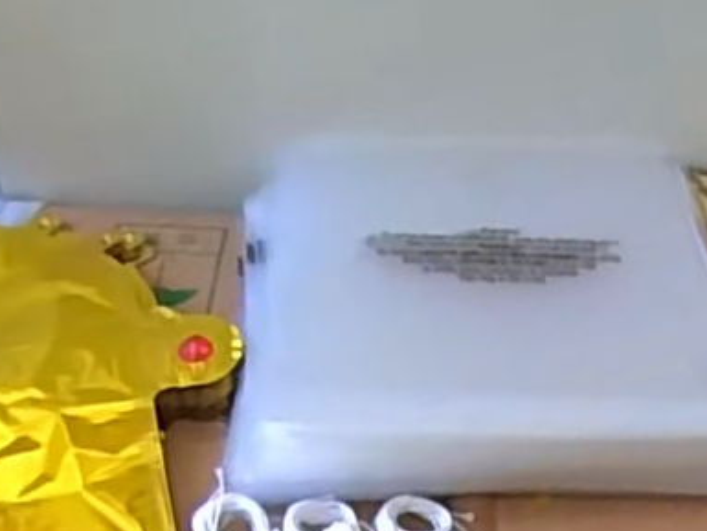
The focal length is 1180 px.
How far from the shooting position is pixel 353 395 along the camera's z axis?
48.7 centimetres

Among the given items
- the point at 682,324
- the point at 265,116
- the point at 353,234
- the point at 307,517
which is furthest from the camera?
the point at 265,116

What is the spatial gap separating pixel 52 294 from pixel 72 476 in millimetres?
117

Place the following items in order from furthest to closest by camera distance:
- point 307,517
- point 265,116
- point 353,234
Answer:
point 265,116 > point 353,234 > point 307,517

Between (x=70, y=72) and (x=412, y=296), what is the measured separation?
27.5cm

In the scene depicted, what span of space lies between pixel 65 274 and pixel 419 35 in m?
0.299

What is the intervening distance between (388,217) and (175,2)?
234 millimetres

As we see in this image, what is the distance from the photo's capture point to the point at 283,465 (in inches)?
18.19

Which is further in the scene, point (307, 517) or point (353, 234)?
point (353, 234)

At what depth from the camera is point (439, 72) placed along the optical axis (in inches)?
30.15

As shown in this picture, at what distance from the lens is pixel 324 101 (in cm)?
75.9

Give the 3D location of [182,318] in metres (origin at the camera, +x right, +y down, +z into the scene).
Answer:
(-0.075, 0.024, 0.534)

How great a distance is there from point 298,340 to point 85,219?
0.562 feet

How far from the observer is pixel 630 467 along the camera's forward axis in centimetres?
46.6

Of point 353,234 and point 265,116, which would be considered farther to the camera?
point 265,116

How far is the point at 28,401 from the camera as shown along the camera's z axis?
19.77 inches

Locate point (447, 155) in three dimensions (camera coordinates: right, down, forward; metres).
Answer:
(0.049, -0.057, 0.617)

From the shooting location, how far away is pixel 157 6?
0.725m

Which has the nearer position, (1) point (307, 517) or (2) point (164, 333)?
(1) point (307, 517)

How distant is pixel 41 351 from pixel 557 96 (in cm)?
38.0

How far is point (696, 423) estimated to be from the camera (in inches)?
18.36

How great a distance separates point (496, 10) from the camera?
0.760 meters

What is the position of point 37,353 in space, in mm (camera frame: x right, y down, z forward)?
(-136, 39, 529)
